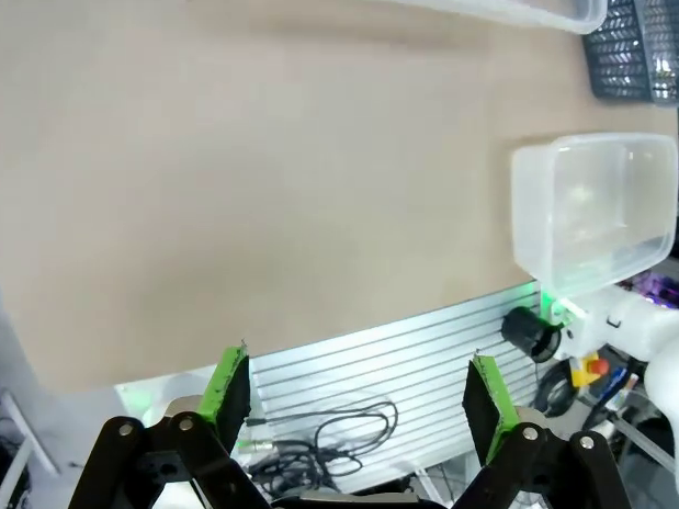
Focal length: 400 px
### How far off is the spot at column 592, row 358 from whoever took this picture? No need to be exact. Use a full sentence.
The distance between the lens and the spot at column 592, row 358 is 0.78 m.

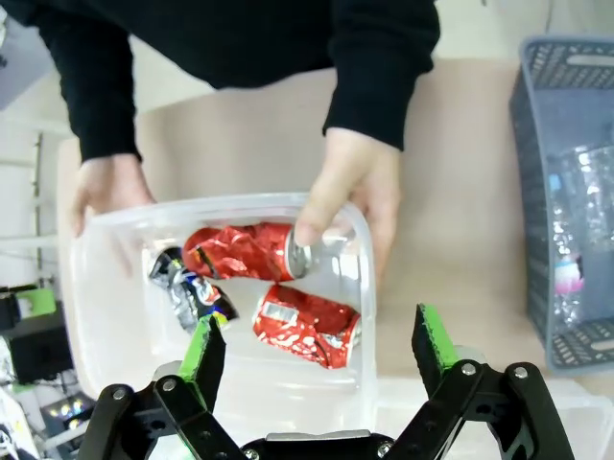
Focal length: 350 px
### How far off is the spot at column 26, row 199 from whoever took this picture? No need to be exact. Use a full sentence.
The distance between the lens and the spot at column 26, row 199 is 2.14 m.

